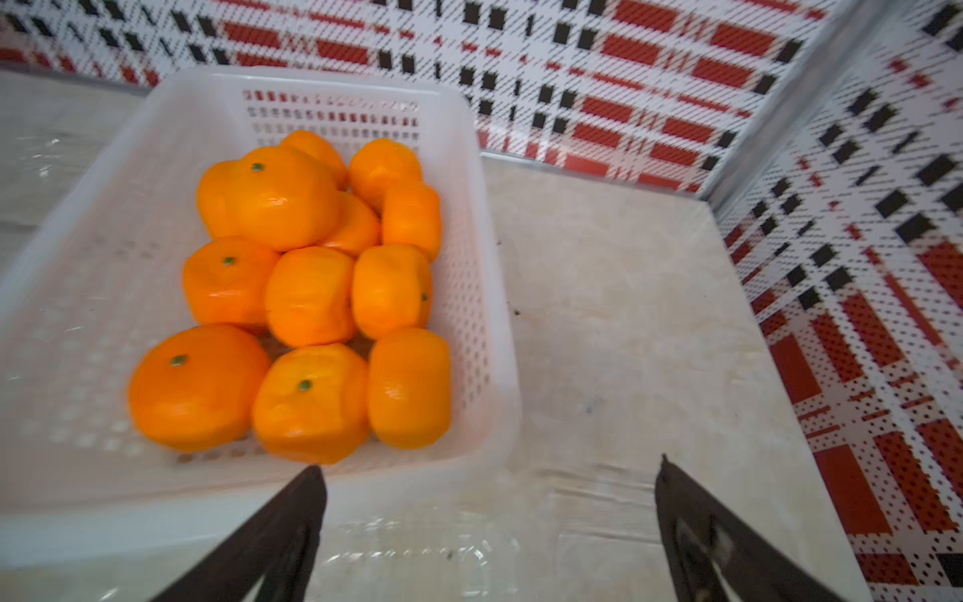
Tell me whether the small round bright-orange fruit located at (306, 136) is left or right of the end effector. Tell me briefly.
Hmm, left.

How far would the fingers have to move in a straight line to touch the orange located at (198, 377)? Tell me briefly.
Around 20.1 centimeters, I'd say.

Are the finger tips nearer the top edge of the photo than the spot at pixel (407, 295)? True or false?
False.

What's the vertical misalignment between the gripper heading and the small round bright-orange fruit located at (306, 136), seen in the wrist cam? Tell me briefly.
You need 7.2 centimeters up.

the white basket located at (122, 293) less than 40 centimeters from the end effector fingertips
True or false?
True

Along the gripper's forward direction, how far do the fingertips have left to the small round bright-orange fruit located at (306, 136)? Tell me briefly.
28.4 centimeters forward.

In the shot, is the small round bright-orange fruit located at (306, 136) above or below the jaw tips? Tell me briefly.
The small round bright-orange fruit located at (306, 136) appears above the jaw tips in the shot.

